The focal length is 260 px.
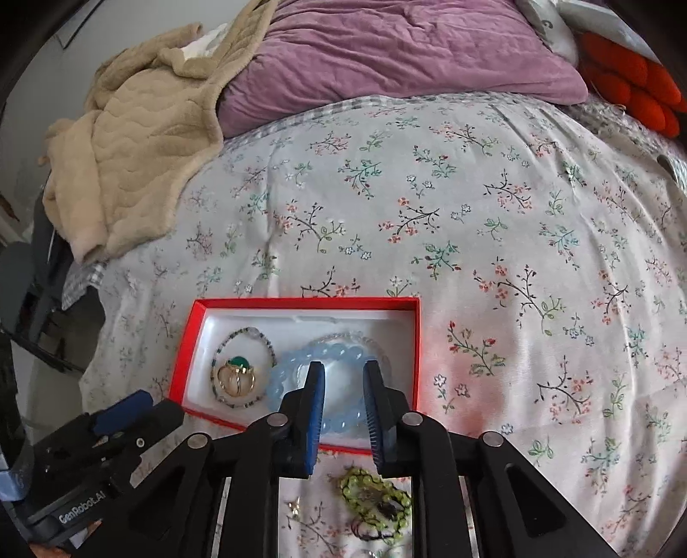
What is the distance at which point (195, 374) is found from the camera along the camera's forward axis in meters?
0.186

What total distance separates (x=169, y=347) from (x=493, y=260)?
34.6cm

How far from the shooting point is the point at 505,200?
0.218 metres

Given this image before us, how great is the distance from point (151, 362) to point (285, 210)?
9.73 inches

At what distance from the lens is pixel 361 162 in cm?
26.4

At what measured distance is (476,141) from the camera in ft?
0.781

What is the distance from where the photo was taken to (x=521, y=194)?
0.214 meters

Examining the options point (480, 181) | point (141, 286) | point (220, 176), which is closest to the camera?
point (480, 181)

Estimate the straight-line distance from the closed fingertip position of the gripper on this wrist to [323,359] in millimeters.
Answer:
45

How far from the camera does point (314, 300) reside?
172 mm

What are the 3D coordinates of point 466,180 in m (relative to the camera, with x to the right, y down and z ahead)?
(0.127, -0.126, 0.234)

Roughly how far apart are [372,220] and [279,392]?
0.180 meters

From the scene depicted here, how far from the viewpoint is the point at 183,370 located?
0.180 meters

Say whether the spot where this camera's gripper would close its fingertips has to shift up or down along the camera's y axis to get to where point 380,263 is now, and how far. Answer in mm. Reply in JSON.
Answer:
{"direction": "up", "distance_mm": 71}

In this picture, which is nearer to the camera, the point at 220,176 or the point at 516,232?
the point at 516,232

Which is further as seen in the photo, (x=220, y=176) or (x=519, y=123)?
(x=220, y=176)

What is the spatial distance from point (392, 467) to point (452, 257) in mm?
187

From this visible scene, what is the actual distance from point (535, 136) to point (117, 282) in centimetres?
75.2

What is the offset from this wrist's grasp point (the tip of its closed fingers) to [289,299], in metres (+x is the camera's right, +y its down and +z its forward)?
(-0.038, -0.038, 0.047)

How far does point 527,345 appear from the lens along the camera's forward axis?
163mm

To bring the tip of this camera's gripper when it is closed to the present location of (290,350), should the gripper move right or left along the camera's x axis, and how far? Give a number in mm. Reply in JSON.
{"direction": "left", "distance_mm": 39}

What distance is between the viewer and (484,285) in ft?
0.635

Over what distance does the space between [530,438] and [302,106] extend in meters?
0.572

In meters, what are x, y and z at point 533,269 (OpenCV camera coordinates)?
(0.161, -0.027, 0.183)

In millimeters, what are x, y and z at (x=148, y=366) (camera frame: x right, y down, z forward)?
(-243, 80, 256)

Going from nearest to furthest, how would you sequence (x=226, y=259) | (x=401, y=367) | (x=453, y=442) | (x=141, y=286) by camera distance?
(x=453, y=442)
(x=401, y=367)
(x=226, y=259)
(x=141, y=286)
